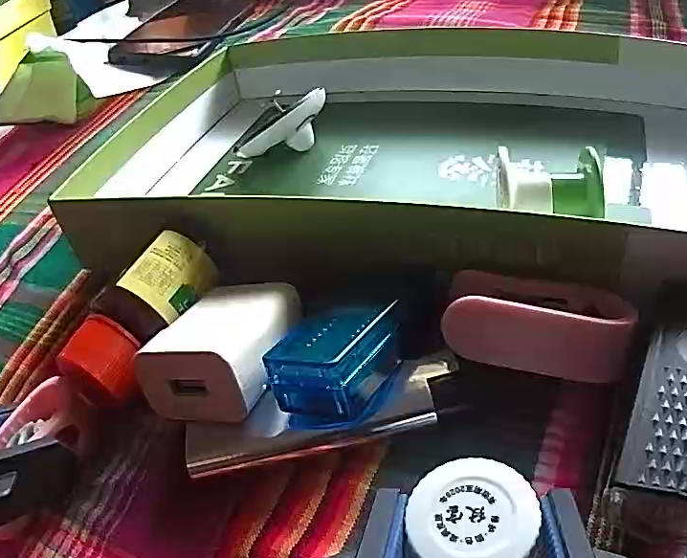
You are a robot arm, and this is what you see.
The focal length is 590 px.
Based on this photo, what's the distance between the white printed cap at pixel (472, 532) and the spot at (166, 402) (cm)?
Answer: The actual distance between the white printed cap at pixel (472, 532) and the spot at (166, 402) is close to 8.5 cm.
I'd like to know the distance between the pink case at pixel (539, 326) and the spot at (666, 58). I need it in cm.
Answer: The distance separating the pink case at pixel (539, 326) and the spot at (666, 58) is roughly 17.0 cm.
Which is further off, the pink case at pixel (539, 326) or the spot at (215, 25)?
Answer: Of the pink case at pixel (539, 326) and the spot at (215, 25), the camera is farther from the spot at (215, 25).
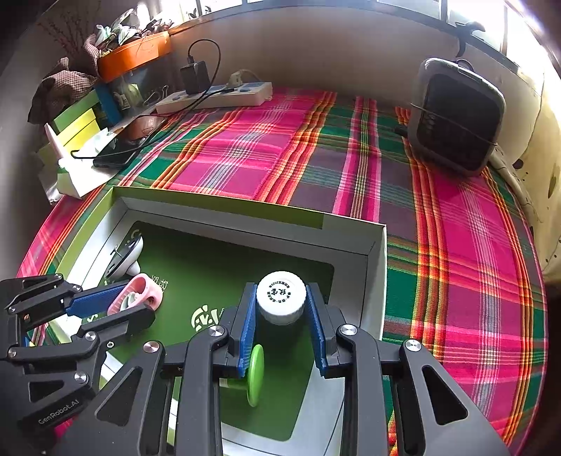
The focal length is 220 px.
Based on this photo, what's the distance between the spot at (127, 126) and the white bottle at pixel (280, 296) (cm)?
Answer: The actual distance between the spot at (127, 126) and the white bottle at pixel (280, 296) is close to 40.0 cm.
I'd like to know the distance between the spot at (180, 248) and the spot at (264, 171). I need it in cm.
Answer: The distance separating the spot at (180, 248) and the spot at (264, 171) is roughly 10.6 cm.
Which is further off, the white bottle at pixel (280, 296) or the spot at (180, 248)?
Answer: Of the white bottle at pixel (280, 296) and the spot at (180, 248), the camera is farther from the spot at (180, 248).
